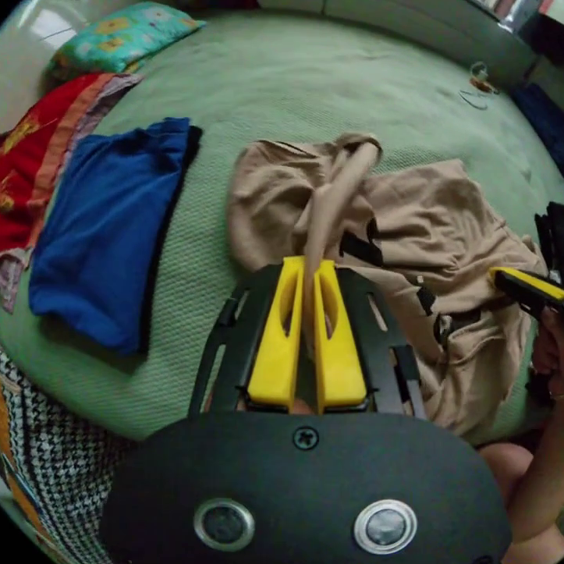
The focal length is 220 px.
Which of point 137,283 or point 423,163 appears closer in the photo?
point 137,283

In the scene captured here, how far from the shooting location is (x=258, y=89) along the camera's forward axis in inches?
14.99

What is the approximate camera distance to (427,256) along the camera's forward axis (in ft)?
0.963

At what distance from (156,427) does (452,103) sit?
3.731 feet

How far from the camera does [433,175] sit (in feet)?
1.061

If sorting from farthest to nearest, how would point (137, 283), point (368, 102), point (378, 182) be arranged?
point (368, 102) > point (378, 182) > point (137, 283)

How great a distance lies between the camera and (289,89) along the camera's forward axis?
1.249 ft

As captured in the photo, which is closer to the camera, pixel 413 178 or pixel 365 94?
pixel 413 178

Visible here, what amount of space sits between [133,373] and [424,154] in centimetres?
65.1

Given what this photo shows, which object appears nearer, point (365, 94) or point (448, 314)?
point (448, 314)

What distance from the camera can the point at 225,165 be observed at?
0.323 meters

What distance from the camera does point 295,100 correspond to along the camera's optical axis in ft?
1.211

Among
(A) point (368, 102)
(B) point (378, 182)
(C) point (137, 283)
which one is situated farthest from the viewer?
(A) point (368, 102)

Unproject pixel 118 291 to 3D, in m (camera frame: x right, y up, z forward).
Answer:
(-0.220, -0.014, 0.252)

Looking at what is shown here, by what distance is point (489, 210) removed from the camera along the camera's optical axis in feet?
0.996

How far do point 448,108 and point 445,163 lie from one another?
1.195ft

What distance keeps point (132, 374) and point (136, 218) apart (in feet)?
0.727

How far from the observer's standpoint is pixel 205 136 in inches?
13.34

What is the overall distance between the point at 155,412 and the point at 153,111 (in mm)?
611

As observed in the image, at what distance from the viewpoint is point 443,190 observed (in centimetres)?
30.7

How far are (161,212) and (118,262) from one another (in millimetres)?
91

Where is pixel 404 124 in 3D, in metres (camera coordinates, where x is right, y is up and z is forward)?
(0.270, 0.362, 0.367)

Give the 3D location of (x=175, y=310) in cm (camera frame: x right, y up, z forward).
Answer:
(-14.8, -4.0, 28.5)
